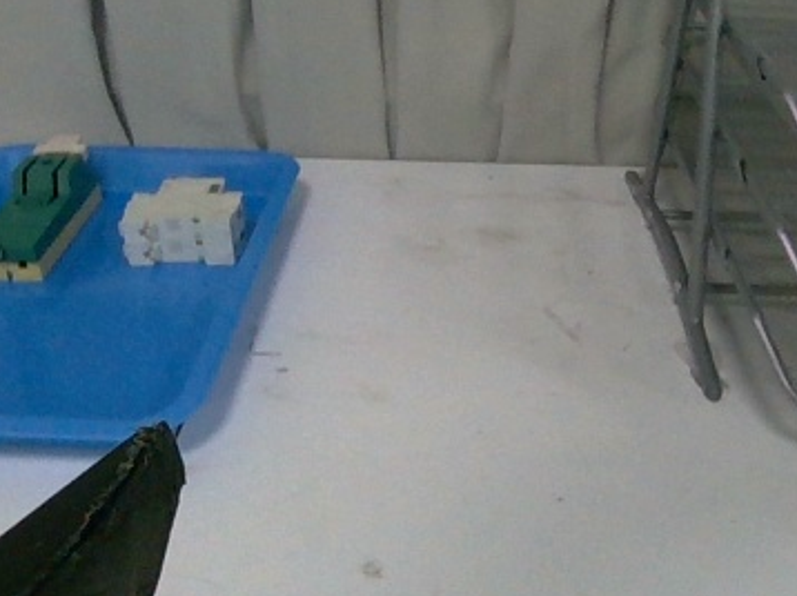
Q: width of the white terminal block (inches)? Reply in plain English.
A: Roughly 3.3 inches.
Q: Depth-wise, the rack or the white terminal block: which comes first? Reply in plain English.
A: The rack is closer.
